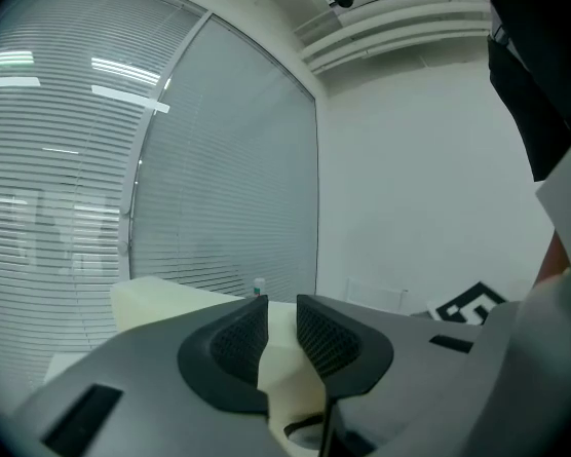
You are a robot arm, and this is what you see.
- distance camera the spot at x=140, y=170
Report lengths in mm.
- 352 mm
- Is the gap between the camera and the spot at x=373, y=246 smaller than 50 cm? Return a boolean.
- false
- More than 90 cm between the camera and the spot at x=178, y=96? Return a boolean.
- false
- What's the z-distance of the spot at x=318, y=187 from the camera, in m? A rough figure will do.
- 1.26 m
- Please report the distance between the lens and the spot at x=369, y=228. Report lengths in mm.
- 1059 mm
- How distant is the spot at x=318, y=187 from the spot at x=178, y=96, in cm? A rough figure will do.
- 111 cm
